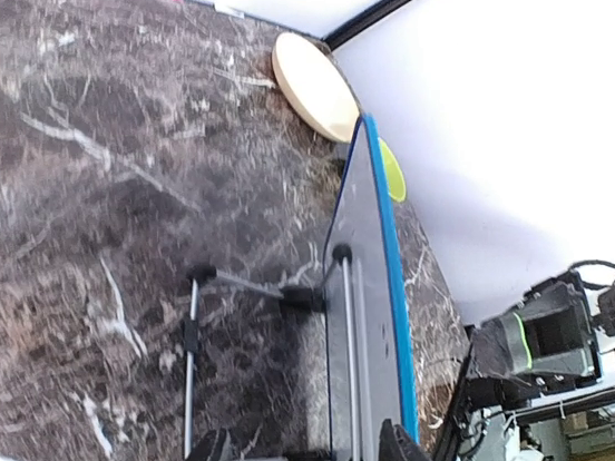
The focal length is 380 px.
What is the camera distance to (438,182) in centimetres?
78.2

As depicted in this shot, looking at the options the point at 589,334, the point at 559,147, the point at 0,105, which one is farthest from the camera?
the point at 559,147

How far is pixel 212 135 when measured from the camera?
1.202 feet

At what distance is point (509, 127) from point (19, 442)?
2.764 feet

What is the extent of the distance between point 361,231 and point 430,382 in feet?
1.414

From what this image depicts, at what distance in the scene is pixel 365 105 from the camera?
0.826m

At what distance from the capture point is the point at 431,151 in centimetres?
77.6

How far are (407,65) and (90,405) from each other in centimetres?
81.2

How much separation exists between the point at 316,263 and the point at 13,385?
0.323 m

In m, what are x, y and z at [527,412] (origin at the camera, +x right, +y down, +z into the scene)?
(0.557, 0.451, 0.775)

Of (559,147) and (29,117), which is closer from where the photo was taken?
(29,117)

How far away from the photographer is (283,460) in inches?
11.04

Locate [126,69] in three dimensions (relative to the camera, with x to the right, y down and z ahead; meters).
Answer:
(-0.166, -0.150, 0.305)

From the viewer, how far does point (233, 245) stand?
335 millimetres

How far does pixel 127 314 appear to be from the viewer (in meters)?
0.234

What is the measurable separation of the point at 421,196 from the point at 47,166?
730 millimetres

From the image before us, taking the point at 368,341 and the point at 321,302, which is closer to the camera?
the point at 368,341

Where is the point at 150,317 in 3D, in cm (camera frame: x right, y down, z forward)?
(-10.9, 6.1, 24.7)

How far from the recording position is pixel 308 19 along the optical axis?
68.3 cm

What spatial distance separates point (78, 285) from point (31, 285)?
0.032 meters

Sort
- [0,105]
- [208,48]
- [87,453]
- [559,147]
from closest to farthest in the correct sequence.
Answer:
[87,453] < [0,105] < [208,48] < [559,147]

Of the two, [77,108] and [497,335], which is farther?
[77,108]

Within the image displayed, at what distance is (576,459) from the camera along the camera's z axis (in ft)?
11.976
